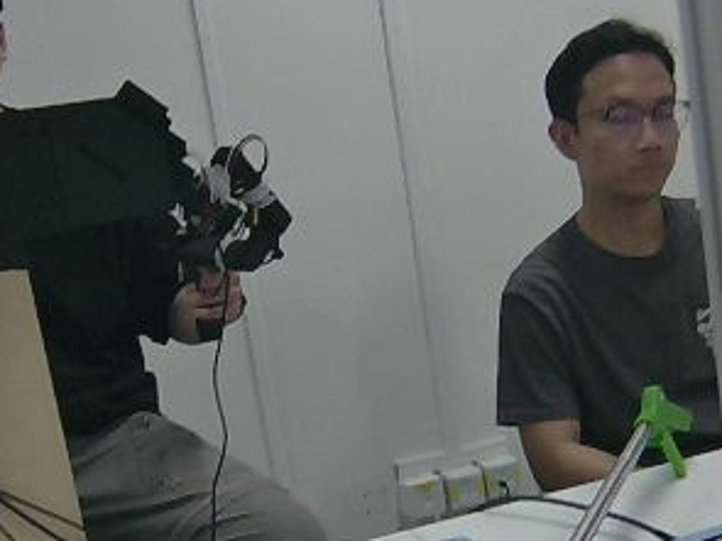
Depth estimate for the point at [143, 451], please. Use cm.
Approximately 156.0 cm.
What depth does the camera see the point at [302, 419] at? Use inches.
103.2 in or so.
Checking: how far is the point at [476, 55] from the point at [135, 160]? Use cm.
~163.2 cm
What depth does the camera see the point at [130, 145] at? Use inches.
Maybe 45.0 in.
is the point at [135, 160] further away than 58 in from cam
Nope.
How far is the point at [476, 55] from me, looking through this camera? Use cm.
Looks like 265.5 cm.
